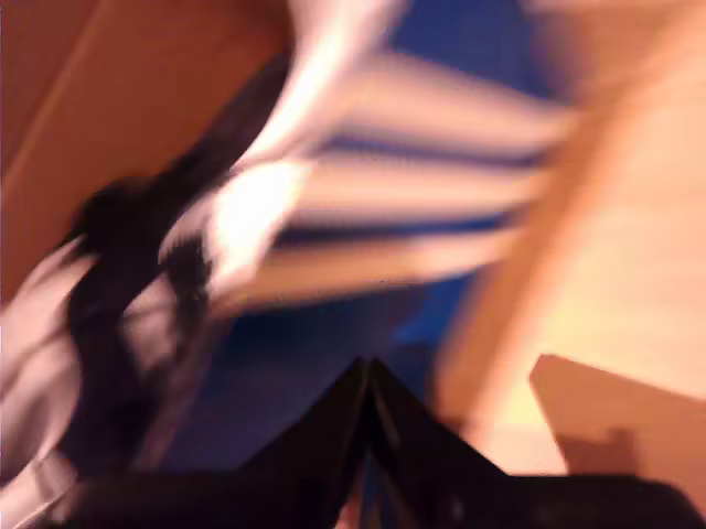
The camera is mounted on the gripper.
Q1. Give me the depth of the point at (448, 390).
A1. 0.207 m

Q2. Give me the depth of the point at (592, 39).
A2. 0.223 m

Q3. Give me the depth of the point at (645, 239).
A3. 0.184 m

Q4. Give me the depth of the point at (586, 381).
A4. 0.180 m

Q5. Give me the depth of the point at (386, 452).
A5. 0.095 m

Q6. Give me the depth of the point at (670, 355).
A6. 0.168 m

